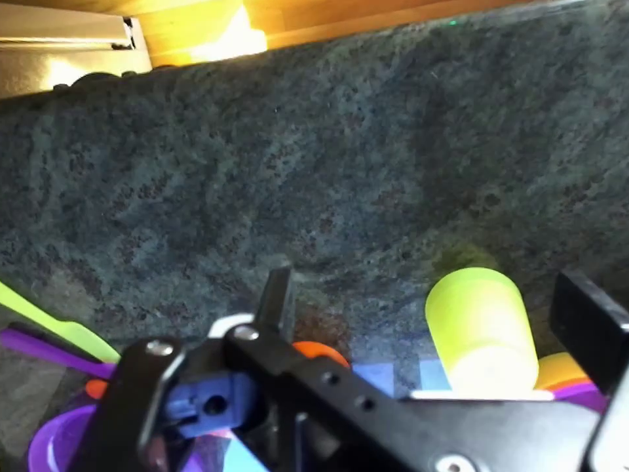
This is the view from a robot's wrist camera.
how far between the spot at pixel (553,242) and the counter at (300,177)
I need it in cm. 19.4 cm
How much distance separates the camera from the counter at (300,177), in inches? 14.2 in
